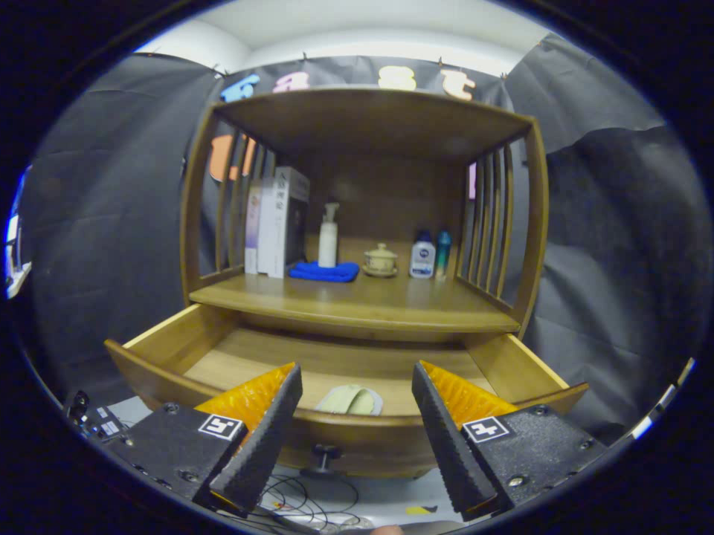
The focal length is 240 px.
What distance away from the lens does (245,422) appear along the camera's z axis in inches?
2.74

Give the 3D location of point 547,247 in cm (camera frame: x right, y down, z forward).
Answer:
(75.1, -9.8, 71.7)

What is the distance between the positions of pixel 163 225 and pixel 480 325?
51.02 inches

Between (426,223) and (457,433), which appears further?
(426,223)

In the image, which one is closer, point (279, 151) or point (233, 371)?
point (233, 371)

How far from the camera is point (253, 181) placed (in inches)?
18.68

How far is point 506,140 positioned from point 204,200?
1254 millimetres

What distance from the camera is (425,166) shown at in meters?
0.581

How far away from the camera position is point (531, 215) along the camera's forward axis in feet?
0.926

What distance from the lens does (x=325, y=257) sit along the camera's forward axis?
1.969 feet

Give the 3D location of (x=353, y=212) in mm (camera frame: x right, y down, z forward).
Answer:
(-9, -167, 625)

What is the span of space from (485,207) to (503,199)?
58 millimetres

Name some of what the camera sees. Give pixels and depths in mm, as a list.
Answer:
- wooden counter [358,301]: 383 mm
- wooden drawer [179,342]: 266 mm

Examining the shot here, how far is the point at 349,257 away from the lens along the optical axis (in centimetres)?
65.0

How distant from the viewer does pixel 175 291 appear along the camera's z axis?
98.5cm

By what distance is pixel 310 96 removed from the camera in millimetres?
289

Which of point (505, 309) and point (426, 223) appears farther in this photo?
point (426, 223)

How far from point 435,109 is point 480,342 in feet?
1.545
